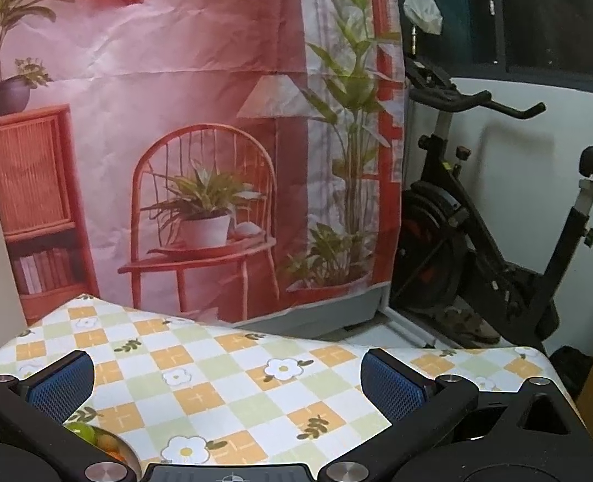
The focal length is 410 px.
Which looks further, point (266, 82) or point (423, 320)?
point (423, 320)

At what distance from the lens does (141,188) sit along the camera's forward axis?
37.71 inches

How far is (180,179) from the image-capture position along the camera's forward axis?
39.63 inches

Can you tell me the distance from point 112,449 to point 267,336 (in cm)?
34.1

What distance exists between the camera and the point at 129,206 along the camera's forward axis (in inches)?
37.56

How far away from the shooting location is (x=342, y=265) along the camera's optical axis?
4.529 ft

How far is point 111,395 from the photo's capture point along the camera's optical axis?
0.492 m

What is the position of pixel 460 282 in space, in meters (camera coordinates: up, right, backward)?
(-0.145, 0.602, -1.400)

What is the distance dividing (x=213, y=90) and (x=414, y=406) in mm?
1013

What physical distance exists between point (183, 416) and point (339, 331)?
112.8 cm

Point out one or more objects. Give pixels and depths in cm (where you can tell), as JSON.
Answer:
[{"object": "exercise bike", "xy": [494, 246], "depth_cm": 121.0}, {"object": "green fruit", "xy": [82, 431]}, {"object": "pink backdrop", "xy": [192, 93], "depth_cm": 95.6}, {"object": "bowl", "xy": [129, 455]}]

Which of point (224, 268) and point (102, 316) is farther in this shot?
point (224, 268)

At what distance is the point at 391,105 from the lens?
4.263 ft

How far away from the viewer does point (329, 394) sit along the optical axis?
0.526 m

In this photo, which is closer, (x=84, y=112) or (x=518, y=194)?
(x=84, y=112)

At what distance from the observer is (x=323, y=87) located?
3.775ft

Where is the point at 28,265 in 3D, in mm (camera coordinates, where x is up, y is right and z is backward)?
(-57, -647, -840)

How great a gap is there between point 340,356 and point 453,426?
0.561m
